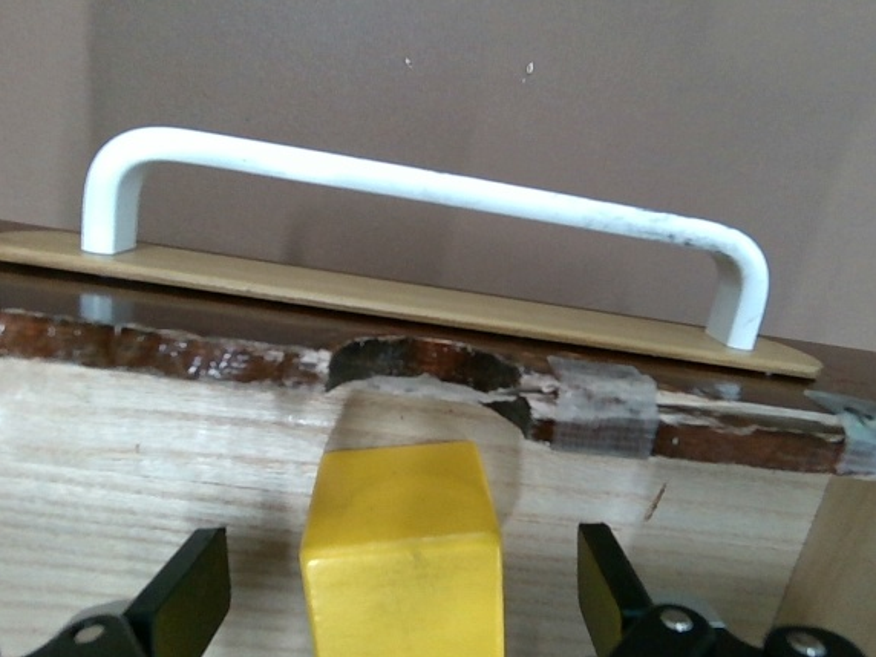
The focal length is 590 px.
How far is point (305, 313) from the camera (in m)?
0.13
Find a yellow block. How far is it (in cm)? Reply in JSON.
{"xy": [400, 553], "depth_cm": 14.0}
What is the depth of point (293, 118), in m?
0.27
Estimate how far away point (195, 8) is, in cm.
24.9
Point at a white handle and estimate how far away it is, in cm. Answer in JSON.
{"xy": [114, 179], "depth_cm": 12.9}
